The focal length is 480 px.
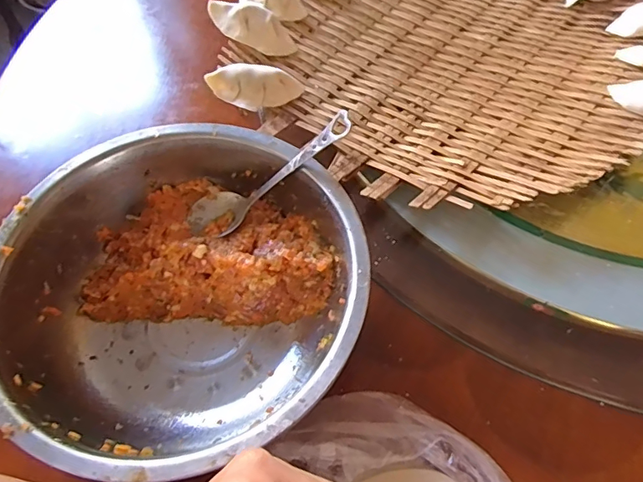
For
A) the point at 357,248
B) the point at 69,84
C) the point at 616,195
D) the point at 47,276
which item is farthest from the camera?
the point at 69,84

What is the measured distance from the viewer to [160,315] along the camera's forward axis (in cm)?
36.1

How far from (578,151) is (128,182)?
341mm

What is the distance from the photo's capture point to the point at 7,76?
51.8cm

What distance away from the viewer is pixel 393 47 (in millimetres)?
454

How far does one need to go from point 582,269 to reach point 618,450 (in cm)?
12.4

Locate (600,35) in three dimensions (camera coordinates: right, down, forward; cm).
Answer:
(26.1, -19.2, 44.7)

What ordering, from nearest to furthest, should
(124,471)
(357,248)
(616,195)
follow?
(124,471)
(357,248)
(616,195)

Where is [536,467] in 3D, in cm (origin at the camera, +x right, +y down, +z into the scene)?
(14.0, 14.7, 30.9)

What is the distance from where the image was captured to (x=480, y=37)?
0.46 metres

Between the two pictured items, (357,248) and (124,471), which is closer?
(124,471)

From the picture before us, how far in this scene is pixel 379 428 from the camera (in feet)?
0.93

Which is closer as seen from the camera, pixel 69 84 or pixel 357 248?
pixel 357 248

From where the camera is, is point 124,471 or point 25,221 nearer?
point 124,471

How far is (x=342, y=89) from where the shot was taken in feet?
1.37

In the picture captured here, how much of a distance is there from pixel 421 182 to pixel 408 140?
5.1 centimetres

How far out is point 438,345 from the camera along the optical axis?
1.163ft

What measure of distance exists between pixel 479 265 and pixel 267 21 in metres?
0.28

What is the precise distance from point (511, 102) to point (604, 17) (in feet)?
0.52

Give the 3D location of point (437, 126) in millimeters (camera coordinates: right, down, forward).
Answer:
(95, -94, 393)

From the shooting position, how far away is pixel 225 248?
13.86 inches

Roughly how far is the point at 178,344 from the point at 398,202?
0.20 meters

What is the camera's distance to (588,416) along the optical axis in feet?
1.08
